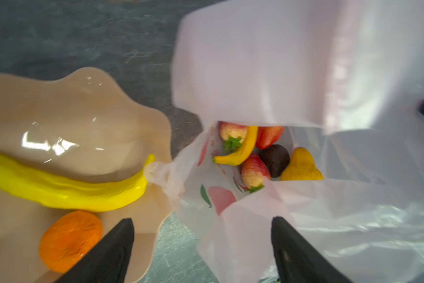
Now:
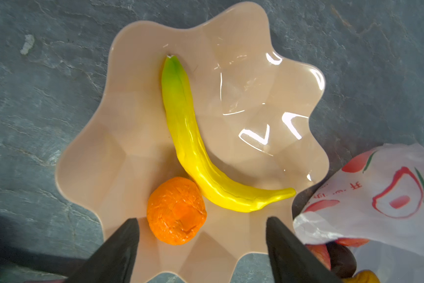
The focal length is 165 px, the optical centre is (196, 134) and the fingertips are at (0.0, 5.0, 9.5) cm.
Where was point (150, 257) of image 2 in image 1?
out of view
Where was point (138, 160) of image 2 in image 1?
[20, 230]
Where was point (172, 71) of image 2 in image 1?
out of view
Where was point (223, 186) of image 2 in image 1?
[105, 194]
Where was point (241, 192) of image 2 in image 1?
[125, 186]
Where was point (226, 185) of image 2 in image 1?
[109, 190]
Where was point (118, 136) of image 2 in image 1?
out of view
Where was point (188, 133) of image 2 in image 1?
[31, 187]
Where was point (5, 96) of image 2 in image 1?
out of view
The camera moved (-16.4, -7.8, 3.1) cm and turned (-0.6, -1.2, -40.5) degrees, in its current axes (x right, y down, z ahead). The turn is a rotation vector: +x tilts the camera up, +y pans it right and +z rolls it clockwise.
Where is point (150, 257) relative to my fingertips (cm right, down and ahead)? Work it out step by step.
In image 1: out of view, so can't triangulate
Depth by eye ≈ 15.0 cm
Right of the camera ≈ -4.2 cm
Down from the camera ≈ 10.5 cm
From the fingertips = (right, down, depth) - fingertips = (-4.2, 10.5, 15.0) - (0.0, 5.0, 9.5) = (-4.2, 5.5, 5.5) cm
Would the fingertips close on that exact spot? no
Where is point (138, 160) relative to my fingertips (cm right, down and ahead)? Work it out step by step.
In image 1: (20, 230)
Lens distortion: small
Without the rotation = (20, 230) rotated by (0.6, 1.2, 40.5) degrees = (9, 93)
Shift in x = 9 - 138 = -129 px
Pixels from centre = 9 - 196 = -187 px
Depth = (focal length × move right - pixels from centre × move ahead) / shift = (165 × (-16.4) - (-187) × 3.1) / (-129) = (-2706 - (-579.7)) / (-129) = -2126.3 / (-129) = 16.5 cm
Right of the camera ≈ -5.8 cm
Down from the camera ≈ 2.4 cm
From the fingertips = (right, down, depth) - fingertips = (-5.8, 2.4, 16.5) - (0.0, 5.0, 9.5) = (-5.8, -2.6, 7.0) cm
Would the fingertips close on that exact spot? no
